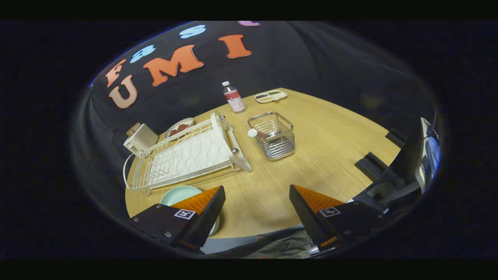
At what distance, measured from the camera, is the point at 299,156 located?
28.3 cm

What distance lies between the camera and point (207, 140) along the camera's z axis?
442 mm

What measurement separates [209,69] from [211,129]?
0.44 meters

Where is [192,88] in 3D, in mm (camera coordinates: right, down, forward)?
(-356, -382, 631)

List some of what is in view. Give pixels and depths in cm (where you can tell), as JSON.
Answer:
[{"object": "basket", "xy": [274, 136]}, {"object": "dish rack", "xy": [187, 155], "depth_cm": 40.6}, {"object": "plate", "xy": [179, 194], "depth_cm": 26.4}, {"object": "table", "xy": [331, 147], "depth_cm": 27.0}, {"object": "spoon", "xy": [256, 133]}]

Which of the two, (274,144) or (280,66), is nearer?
(274,144)

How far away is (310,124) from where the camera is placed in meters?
0.36

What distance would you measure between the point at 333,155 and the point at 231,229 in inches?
11.20

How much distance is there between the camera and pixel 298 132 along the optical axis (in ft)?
1.13

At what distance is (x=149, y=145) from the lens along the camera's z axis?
54.0cm

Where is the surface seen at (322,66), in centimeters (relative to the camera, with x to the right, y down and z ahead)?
(50.7, -65.4, 64.8)

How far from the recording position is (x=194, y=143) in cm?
45.5

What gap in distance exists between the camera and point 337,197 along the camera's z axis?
0.582ft

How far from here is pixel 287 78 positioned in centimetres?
70.9

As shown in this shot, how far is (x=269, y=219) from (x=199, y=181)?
21.1 cm

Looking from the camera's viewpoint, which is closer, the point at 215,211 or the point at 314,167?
the point at 215,211

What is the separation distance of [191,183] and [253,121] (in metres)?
0.31

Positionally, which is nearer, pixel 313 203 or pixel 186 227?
pixel 186 227
